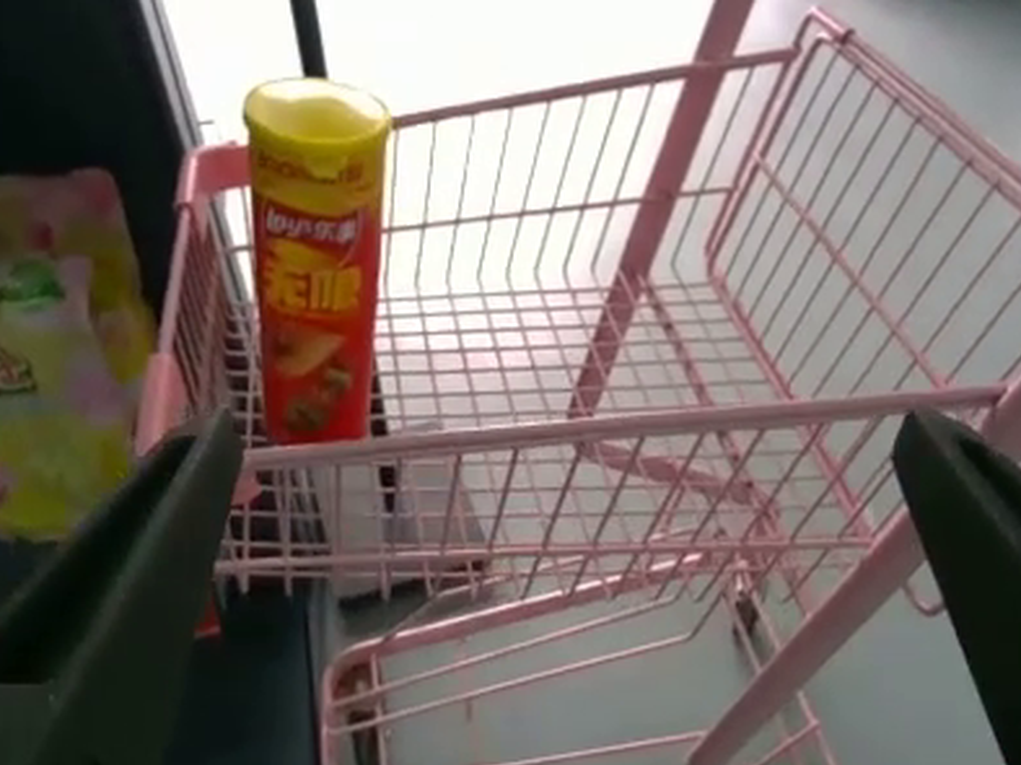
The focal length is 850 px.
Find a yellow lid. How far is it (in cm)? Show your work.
Position in the image: (307, 112)
Opposite edges: (244, 107), (389, 119)
Size in the image = √((389 − 244)² + (119 − 107)²) = 145 px
True size ≈ 6.6 cm
Depth = focal length × true size / size in the image = 850 × 6.6 / 145 = 38.7 cm
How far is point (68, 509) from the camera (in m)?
0.60
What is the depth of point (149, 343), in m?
0.65
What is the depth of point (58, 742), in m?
0.07
